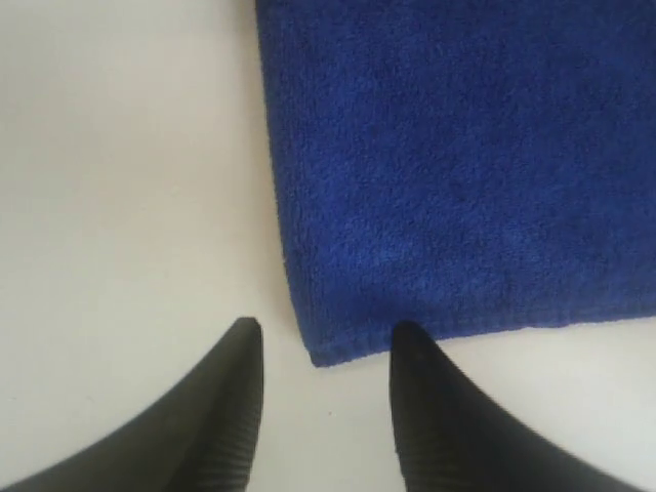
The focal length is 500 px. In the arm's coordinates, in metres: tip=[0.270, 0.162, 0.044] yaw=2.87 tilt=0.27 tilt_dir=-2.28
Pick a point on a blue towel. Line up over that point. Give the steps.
Blue towel: pixel (463, 144)
Where the gripper would land: (313, 324)
Offset right in the image ~ 0.047 m
Offset up in the image ~ 0.052 m
Image right, in the arm's axes = (cos(yaw), sin(yaw)) = (cos(2.87), sin(2.87)) = (-0.963, 0.268)
Image up, in the arm's axes = (-sin(yaw), cos(yaw)) = (-0.268, -0.963)
Move = offset right * image right + offset up * image up = 0.047 * (-0.963, 0.268) + 0.052 * (-0.268, -0.963) = (-0.059, -0.037) m
Goal = tip + move = (0.270, 0.162) + (-0.059, -0.037) = (0.211, 0.125) m
Length of the move = sqrt((-0.059)**2 + (-0.037)**2) = 0.070 m
Lined up already (within 0.02 m)? 0.070 >= 0.02, so no
